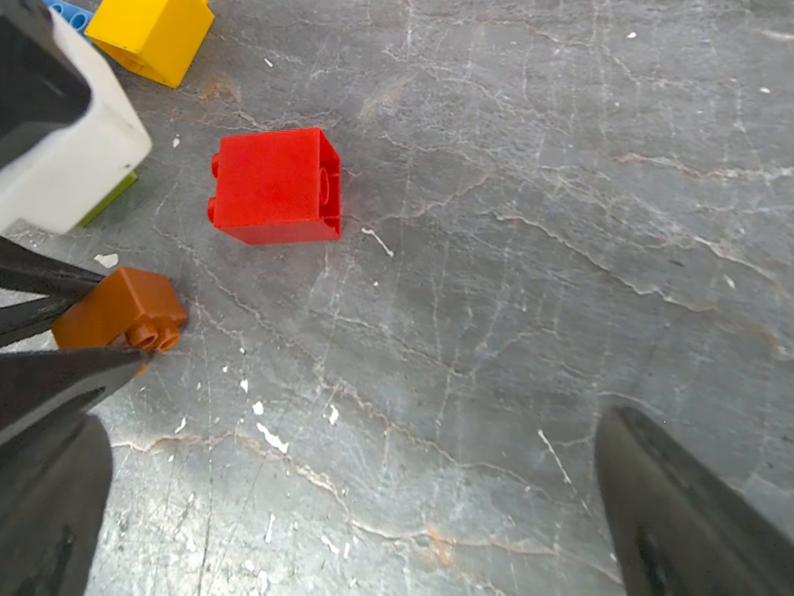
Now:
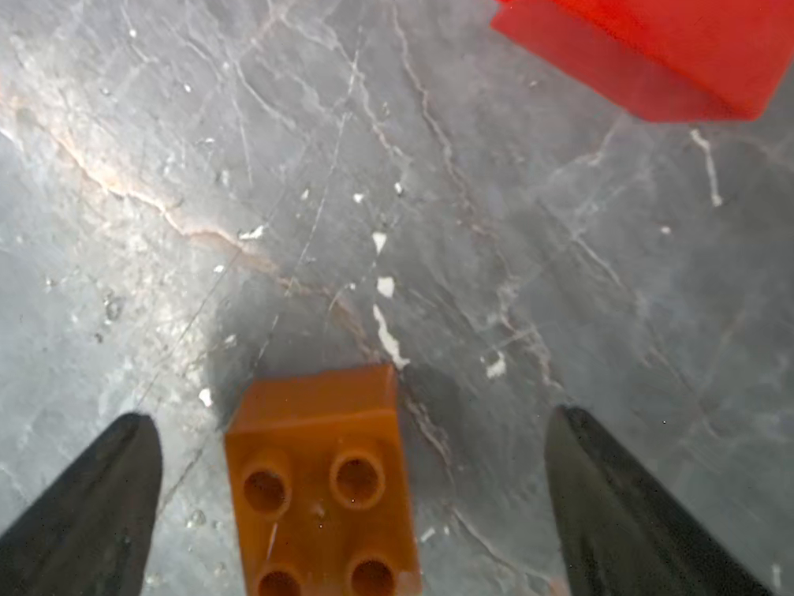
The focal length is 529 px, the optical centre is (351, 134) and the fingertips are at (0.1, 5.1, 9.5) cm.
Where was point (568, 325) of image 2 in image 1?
[357, 365]
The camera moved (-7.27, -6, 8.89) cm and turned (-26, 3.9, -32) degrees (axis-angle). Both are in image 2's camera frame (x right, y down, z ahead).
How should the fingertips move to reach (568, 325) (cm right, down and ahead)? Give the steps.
In image 1: (357, 365)
Lens distortion: small
With the camera's turn undone = (357, 365) rotated by (26, -3.9, 32) degrees = (272, 85)
Disparity in x = 272 - 568 = -296 px
Pixels from centre = 272 - 351 = -79 px
Depth = (focal length * move right - pixels from centre * move ahead) / disparity = (529 * (-7.27) - (-79) * 8.89) / (-296) = (-3845.83 - (-702.31)) / (-296) = -3143.52 / (-296) = 10.6 cm
Right of the camera ≈ 4.4 cm
Down from the camera ≈ 3.6 cm
Offset = (right, down, depth) - fingertips = (4.4, 3.6, 10.6) - (0.1, 5.1, 9.5) = (4.3, -1.5, 1.1) cm
Would the fingertips close on that exact spot? no
